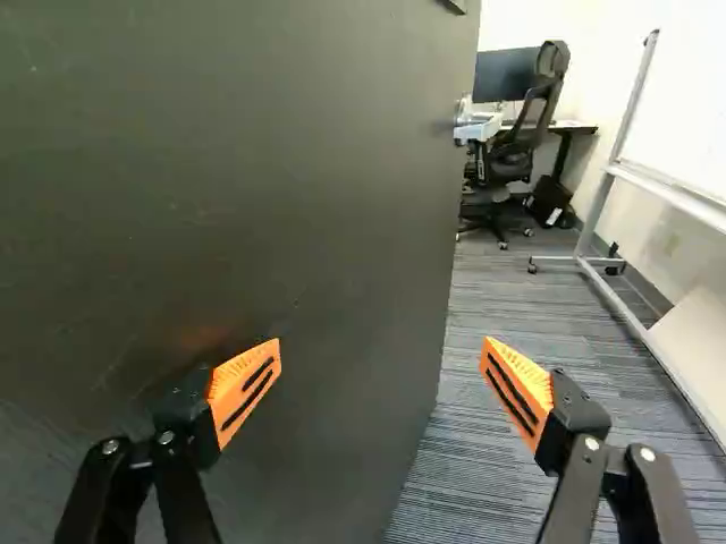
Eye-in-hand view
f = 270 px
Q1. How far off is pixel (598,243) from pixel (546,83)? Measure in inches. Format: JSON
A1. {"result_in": 46}

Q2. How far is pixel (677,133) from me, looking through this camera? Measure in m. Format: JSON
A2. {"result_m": 1.02}

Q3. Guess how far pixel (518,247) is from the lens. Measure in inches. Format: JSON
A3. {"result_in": 84}

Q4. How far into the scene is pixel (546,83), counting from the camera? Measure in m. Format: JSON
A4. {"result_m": 1.60}

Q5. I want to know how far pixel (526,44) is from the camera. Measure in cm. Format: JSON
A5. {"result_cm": 225}

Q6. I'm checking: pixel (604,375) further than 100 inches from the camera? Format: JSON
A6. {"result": false}

